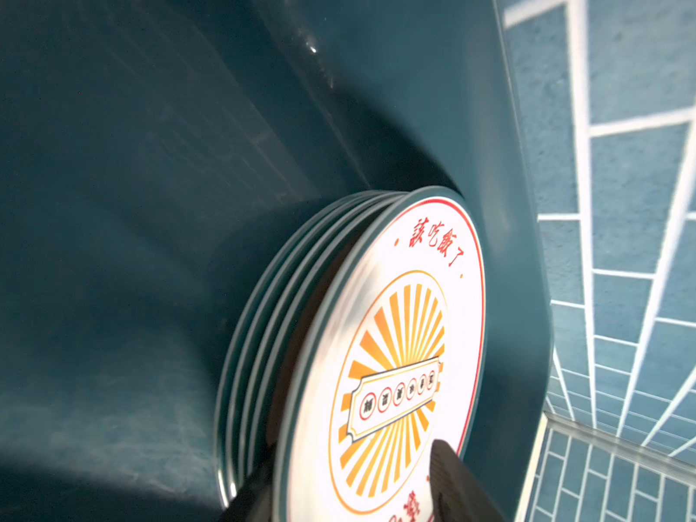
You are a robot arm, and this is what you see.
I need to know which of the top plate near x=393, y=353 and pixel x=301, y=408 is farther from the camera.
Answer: the top plate near x=393, y=353
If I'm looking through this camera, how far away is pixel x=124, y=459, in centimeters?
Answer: 9.3 centimeters
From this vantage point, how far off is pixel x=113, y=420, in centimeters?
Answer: 9.1 centimeters
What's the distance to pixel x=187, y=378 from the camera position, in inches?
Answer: 4.2 inches
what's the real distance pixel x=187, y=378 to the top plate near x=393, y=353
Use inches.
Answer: 3.4 inches
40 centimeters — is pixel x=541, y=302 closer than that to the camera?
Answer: yes
